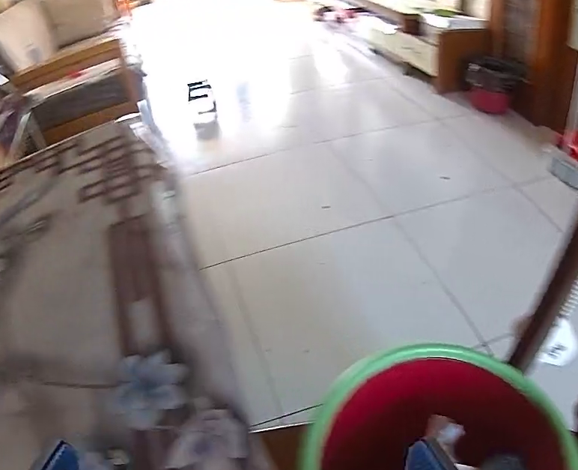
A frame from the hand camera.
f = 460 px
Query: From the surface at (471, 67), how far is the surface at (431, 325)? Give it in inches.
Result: That's roughly 58 inches.
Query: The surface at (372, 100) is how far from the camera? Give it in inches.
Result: Approximately 93 inches.
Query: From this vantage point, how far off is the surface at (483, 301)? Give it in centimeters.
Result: Maybe 128 centimeters.
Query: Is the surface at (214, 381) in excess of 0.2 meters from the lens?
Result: Yep
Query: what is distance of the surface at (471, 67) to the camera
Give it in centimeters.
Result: Close to 208 centimeters.
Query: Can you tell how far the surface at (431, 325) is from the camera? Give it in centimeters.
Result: Around 123 centimeters.
